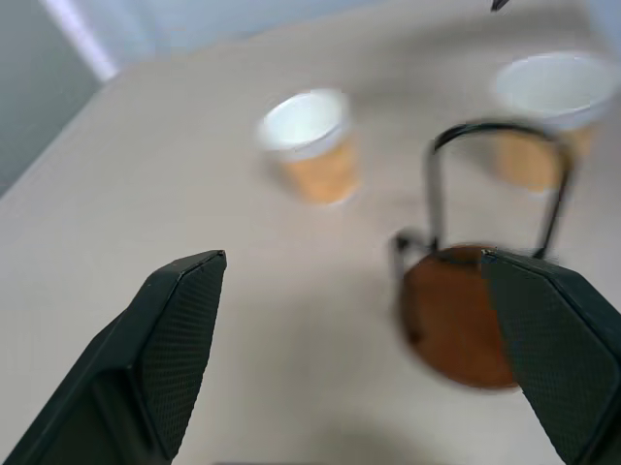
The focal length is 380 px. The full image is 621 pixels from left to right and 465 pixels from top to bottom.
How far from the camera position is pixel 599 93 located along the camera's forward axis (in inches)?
10.18

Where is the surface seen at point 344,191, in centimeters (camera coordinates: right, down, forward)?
(3.3, -4.0, 36.0)

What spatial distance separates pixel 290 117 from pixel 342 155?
5.8cm

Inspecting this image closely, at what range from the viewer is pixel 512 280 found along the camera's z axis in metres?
0.088

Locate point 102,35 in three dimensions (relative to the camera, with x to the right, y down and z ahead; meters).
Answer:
(-0.455, -0.438, 0.828)

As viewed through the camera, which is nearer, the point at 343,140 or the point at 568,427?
the point at 568,427

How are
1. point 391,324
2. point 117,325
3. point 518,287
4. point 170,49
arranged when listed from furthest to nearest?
point 170,49
point 391,324
point 518,287
point 117,325

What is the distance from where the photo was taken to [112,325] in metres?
0.065

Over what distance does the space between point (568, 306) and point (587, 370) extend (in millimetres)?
11

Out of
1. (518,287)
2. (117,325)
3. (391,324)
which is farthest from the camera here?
(391,324)

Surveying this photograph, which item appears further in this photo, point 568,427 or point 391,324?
point 391,324

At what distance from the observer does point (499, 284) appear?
95mm

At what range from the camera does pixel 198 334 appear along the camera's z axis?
0.082 metres

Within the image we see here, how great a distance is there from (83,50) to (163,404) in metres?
0.976

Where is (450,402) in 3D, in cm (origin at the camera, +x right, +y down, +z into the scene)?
(8.6, 10.4, 23.3)

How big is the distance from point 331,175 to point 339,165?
1.2 centimetres

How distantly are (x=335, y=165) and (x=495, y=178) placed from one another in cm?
13.7

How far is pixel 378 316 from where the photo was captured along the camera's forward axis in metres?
0.279

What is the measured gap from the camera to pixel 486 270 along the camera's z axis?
102 mm

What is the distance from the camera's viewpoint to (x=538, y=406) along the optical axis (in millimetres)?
77

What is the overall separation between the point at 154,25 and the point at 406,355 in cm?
89.6

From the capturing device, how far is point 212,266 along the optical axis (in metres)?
0.093
